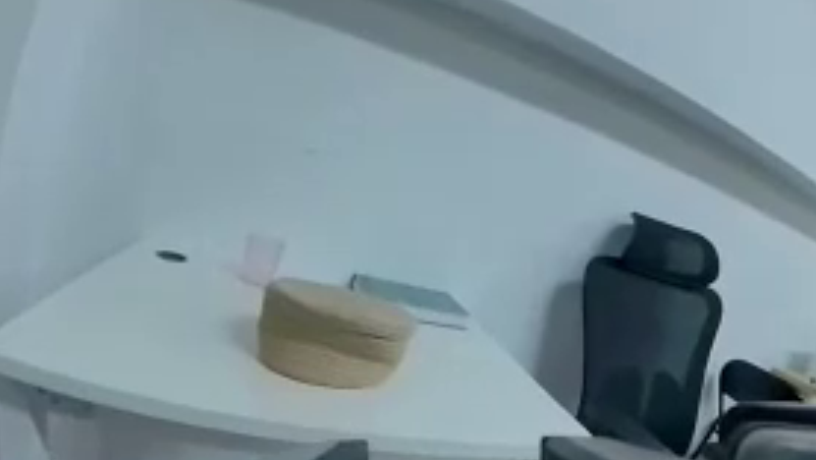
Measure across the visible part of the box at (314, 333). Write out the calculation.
Actual size ≈ 20.2 cm
Opposite edges: (256, 324), (404, 349)
Apparent size = √((404 − 256)² + (349 − 324)²) = 150 px
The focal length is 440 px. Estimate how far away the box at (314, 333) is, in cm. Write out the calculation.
Depth = focal length × actual size / apparent size = 440 × 20.2 / 150 = 59.3 cm
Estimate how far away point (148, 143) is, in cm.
86.3
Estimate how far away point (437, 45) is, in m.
1.036
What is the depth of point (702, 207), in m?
1.381
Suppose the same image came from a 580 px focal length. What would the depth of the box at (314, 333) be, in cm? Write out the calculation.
Depth = focal length × actual size / apparent size = 580 × 20.2 / 150 = 78.1 cm
